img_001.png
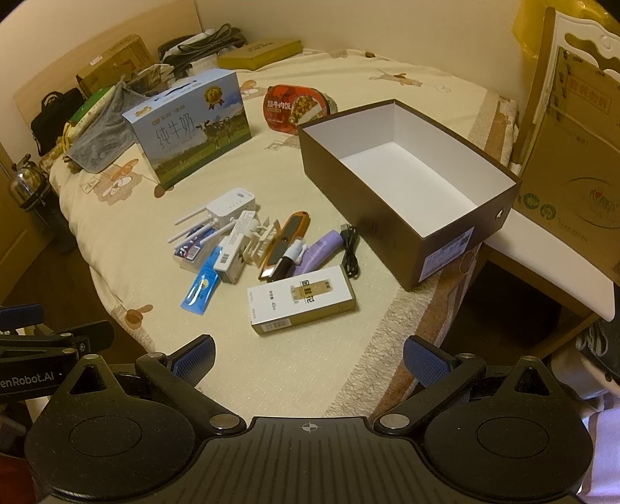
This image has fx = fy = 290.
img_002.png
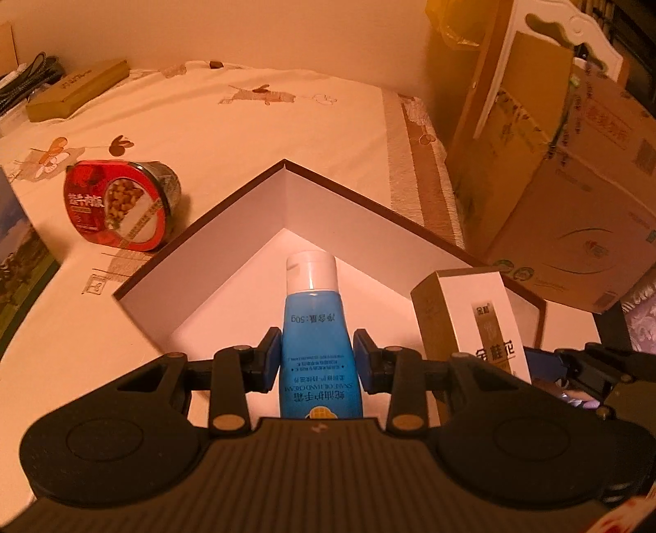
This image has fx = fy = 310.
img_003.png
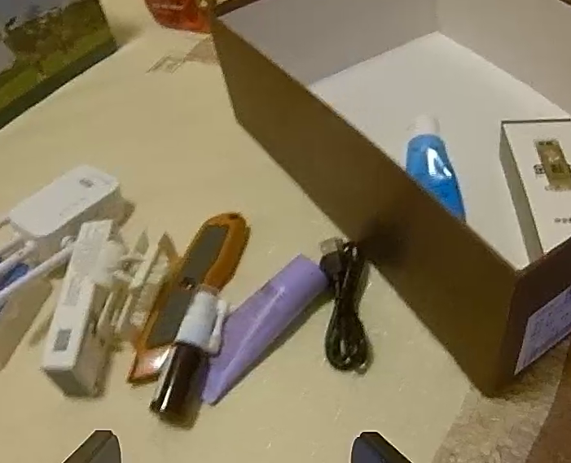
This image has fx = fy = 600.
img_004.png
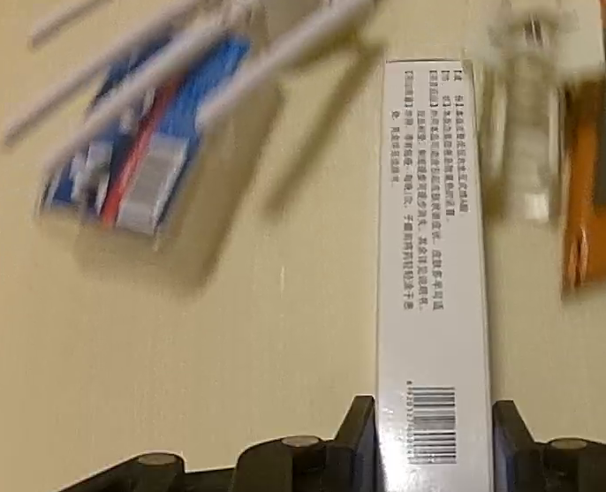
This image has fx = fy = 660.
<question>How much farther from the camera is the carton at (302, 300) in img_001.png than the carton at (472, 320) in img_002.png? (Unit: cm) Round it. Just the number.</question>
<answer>23</answer>
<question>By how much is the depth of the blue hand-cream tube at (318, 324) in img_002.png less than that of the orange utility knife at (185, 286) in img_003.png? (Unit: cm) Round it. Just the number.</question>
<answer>28</answer>
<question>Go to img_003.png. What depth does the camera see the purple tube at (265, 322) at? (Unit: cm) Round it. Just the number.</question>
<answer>39</answer>
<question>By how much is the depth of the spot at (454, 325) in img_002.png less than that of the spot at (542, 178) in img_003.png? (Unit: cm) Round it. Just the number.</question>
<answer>25</answer>
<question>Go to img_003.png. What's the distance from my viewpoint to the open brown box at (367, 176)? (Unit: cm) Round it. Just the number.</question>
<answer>36</answer>
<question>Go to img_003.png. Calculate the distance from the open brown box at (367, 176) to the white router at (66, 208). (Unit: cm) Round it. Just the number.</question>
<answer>24</answer>
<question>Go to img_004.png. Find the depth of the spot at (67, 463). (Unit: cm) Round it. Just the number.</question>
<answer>19</answer>
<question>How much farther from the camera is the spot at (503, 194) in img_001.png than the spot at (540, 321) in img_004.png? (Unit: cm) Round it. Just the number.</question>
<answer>17</answer>
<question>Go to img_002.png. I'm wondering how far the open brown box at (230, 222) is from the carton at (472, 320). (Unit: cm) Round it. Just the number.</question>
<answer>26</answer>
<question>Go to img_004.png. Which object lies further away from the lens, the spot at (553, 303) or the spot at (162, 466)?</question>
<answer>spot at (553, 303)</answer>
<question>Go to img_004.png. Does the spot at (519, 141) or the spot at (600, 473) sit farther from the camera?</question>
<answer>spot at (519, 141)</answer>
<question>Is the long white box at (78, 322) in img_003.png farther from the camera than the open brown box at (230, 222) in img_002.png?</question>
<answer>yes</answer>
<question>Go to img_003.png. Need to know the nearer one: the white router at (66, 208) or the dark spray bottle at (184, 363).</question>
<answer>dark spray bottle</answer>
